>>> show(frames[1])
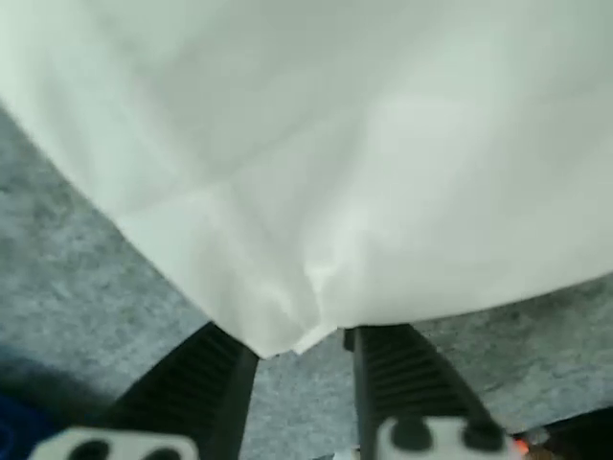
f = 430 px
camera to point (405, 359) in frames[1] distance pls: Measured from the camera, point (405, 359) in frames[1] is 135 millimetres away.
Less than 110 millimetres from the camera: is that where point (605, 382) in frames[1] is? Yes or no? no
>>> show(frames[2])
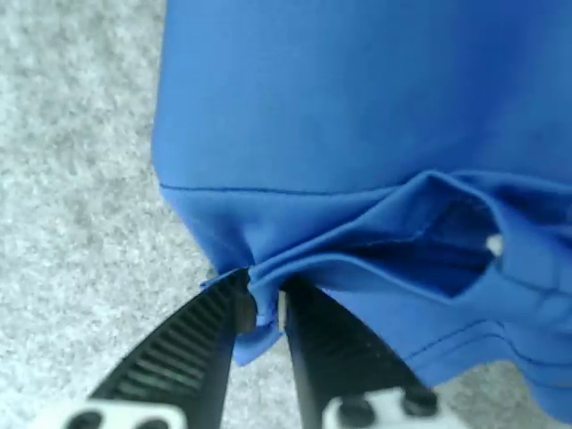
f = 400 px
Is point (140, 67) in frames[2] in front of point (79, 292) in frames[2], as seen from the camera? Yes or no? yes
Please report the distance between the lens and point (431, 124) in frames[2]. From the lens, point (431, 124) in frames[2] is about 105 millimetres away.
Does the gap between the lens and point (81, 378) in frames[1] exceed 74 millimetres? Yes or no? yes
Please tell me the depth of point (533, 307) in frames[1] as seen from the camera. The camera sees point (533, 307) in frames[1] at a depth of 153 millimetres.
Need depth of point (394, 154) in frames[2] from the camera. Relative to the camera, point (394, 154) in frames[2] sits at a depth of 108 millimetres.
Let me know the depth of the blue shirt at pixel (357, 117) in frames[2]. From the look of it, the blue shirt at pixel (357, 117) in frames[2] is 103 millimetres from the camera.
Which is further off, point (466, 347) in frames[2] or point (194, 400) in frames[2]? Seen from the camera, of point (466, 347) in frames[2] and point (194, 400) in frames[2] the further one is point (466, 347) in frames[2].
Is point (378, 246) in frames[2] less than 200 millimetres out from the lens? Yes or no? yes
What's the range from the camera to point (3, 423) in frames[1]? In camera coordinates, point (3, 423) in frames[1] has a depth of 125 millimetres.
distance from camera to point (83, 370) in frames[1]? The distance between the camera and point (83, 370) in frames[1] comes out to 136 millimetres.
